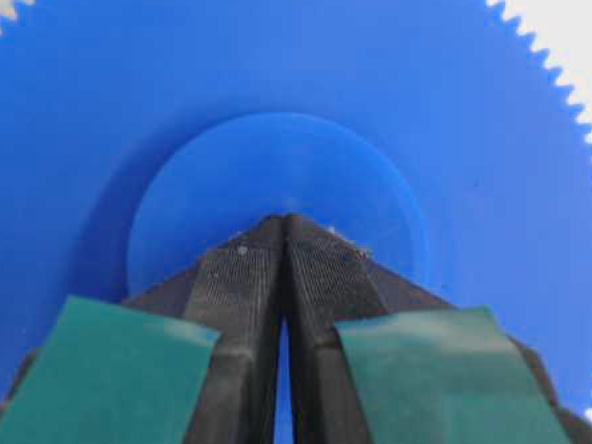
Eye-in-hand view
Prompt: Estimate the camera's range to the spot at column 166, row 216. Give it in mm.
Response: 161mm

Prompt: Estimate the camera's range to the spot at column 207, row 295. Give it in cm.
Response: 10.8cm

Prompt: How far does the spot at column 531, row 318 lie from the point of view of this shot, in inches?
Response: 6.6in

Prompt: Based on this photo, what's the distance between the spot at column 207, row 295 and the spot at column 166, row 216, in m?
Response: 0.055m

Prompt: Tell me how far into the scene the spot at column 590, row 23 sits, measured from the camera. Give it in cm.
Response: 16.7cm

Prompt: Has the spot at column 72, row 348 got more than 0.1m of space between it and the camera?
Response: No

